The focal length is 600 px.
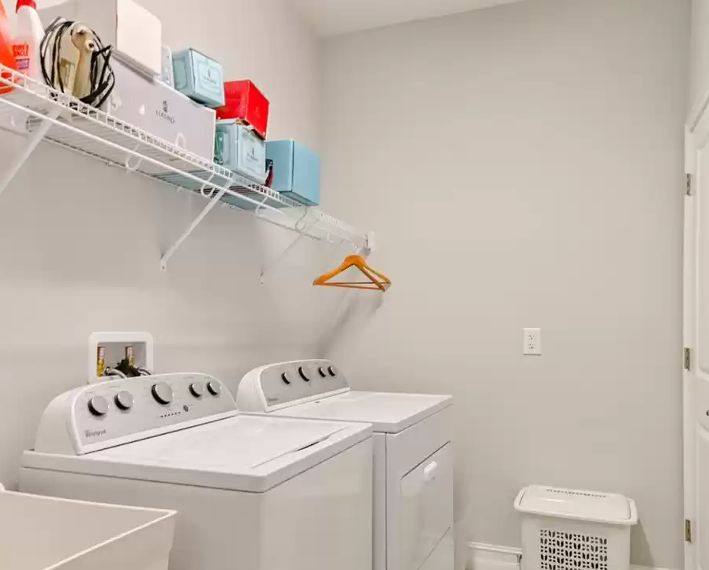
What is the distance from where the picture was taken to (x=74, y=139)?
1555 millimetres

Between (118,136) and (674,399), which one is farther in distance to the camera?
(674,399)

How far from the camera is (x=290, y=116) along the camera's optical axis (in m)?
2.80

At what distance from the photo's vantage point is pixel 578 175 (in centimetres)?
264

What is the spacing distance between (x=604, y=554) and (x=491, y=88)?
6.70 feet

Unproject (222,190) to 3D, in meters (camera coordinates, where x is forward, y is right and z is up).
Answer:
(1.89, -0.40, 0.28)

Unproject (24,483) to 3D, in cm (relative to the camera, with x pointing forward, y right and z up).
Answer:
(134, -74, -45)

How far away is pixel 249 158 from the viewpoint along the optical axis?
188cm

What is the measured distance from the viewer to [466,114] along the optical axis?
2.84 metres

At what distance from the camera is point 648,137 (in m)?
2.54

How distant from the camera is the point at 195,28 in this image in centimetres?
215

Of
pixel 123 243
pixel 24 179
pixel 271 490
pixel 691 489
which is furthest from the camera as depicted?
pixel 691 489

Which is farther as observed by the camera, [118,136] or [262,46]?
[262,46]

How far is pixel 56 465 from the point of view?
1.31 metres

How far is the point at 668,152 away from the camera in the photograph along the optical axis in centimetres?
251

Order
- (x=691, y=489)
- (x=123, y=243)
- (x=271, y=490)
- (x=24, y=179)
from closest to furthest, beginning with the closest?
(x=271, y=490) → (x=24, y=179) → (x=123, y=243) → (x=691, y=489)

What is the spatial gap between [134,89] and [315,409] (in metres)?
1.16

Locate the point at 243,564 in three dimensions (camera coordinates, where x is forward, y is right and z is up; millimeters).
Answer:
(1111, -211, -534)

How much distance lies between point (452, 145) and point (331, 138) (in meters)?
0.63

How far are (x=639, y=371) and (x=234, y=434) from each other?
5.78 feet

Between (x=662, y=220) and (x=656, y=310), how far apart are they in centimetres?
38

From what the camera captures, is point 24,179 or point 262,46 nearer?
point 24,179

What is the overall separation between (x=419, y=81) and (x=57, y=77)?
1.96m
